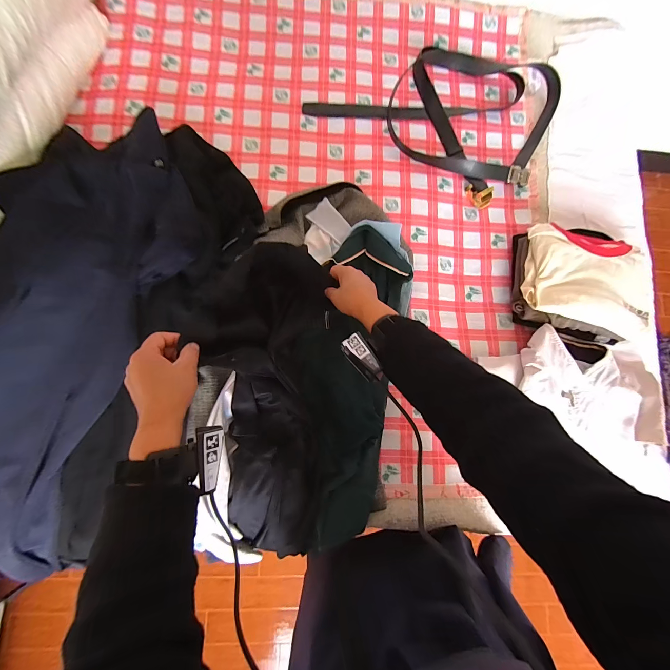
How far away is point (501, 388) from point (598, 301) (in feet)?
1.609

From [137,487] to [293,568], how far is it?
0.993m

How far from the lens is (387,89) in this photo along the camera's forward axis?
711 millimetres

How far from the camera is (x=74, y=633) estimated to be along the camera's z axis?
0.224 metres

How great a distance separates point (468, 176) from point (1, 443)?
1032 millimetres

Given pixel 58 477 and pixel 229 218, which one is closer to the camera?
pixel 58 477

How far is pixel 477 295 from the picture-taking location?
2.201 feet

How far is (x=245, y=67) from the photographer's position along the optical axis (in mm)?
696

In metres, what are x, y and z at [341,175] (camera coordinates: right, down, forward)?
(0.015, -0.374, 0.678)

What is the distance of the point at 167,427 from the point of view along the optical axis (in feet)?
0.971

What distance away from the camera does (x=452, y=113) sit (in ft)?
2.367

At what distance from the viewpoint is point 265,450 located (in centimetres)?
51.8

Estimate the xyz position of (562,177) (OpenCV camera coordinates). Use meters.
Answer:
(0.583, -0.404, 0.744)

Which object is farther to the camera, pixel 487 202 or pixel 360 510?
pixel 487 202

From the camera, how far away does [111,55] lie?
66.1 centimetres

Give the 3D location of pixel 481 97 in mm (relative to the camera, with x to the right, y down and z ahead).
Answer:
(370, -599, 729)

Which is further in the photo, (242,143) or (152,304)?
(242,143)

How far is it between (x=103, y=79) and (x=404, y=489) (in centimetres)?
110.8

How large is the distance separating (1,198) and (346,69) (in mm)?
762

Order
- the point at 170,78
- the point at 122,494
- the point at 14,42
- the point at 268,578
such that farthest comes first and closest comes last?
the point at 268,578
the point at 170,78
the point at 14,42
the point at 122,494

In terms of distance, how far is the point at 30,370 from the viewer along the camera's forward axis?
17.46 inches

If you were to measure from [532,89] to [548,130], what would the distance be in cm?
12.8

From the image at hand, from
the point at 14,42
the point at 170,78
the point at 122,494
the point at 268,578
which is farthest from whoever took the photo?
the point at 268,578
